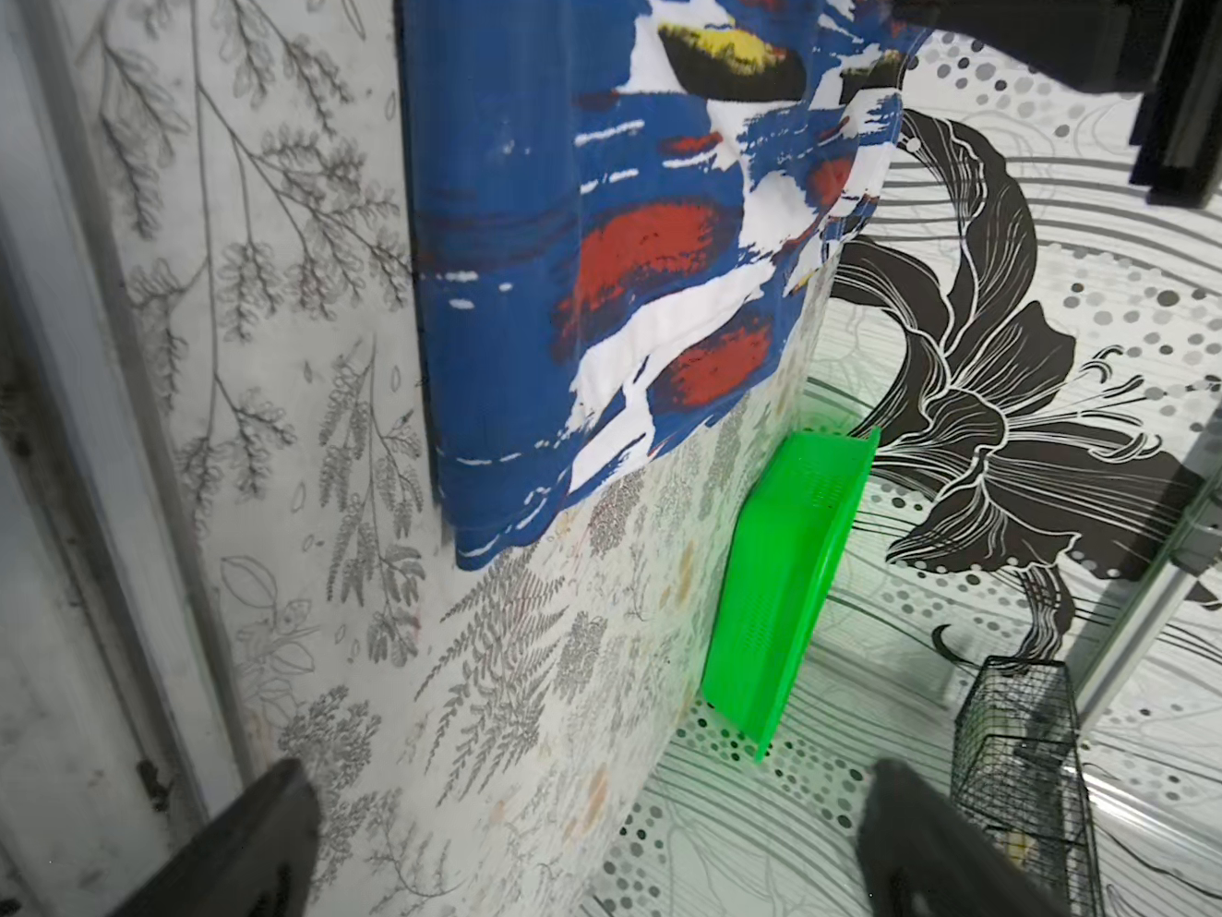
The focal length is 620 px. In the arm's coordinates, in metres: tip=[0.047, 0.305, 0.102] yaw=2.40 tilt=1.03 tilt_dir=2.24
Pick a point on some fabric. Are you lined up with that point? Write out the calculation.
Fabric: pixel (662, 55)
Where the gripper would land if lowered straight down: (222, 543)
Error right in the picture: about 0.169 m
Error up in the picture: about 0.078 m
Picture right, in the arm's axes = (cos(yaw), sin(yaw)) = (cos(2.40), sin(2.40)) = (-0.737, 0.675)
Picture up, in the arm's axes = (-sin(yaw), cos(yaw)) = (-0.675, -0.737)
Move = error right * picture right + error up * picture up = 0.169 * (-0.737, 0.675) + 0.078 * (-0.675, -0.737) = (-0.177, 0.057) m
Target = tip + move = (0.047, 0.305) + (-0.177, 0.057) = (-0.130, 0.362) m
Length of the move = sqrt((-0.177)^2 + 0.057^2) = 0.186 m
Lined up (within 0.02 m)? 0.186 >= 0.02, so no
